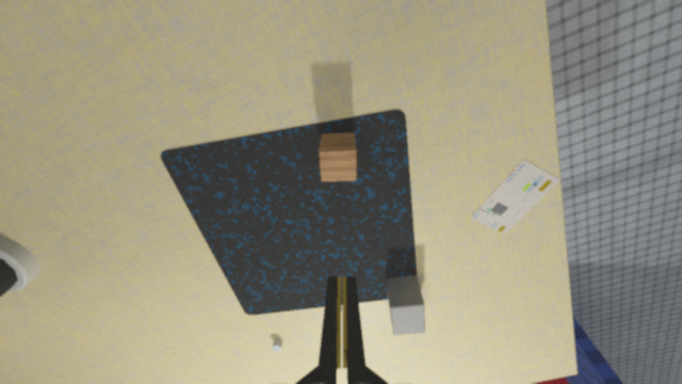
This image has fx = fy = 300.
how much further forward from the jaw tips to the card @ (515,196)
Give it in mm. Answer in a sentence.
The remaining forward travel before the fingers are even with the card @ (515,196) is 183mm.
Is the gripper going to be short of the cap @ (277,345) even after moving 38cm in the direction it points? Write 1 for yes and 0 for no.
0
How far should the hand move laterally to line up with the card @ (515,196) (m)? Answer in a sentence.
The arm's lateral step to align the jaws with the card @ (515,196) is 0.198m right.
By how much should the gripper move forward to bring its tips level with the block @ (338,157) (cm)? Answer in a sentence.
The forward distance from the fingertips along the gripper's pointing direction to the block @ (338,157) is 13.7cm.
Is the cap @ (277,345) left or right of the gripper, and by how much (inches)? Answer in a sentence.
The left-right offset of the cap @ (277,345) with respect to the end effector is 4.0in left.
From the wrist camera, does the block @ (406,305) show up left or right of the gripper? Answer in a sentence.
Relative to the gripper, the block @ (406,305) is on the right.
